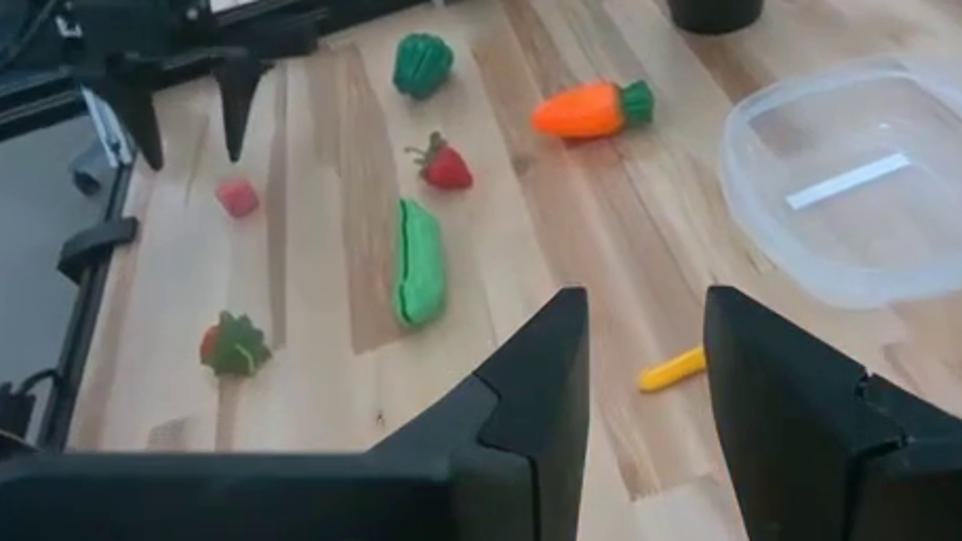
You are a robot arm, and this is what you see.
- Making a two-panel strip of the carrot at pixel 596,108 and the red toy strawberry at pixel 443,163 arranged as they are in the photo, which panel goes on the left, the carrot or the red toy strawberry at pixel 443,163?
- The red toy strawberry
- If the image were rotated by 180 degrees, would the carrot lie to the right or left of the red toy strawberry at pixel 443,163?
- Left
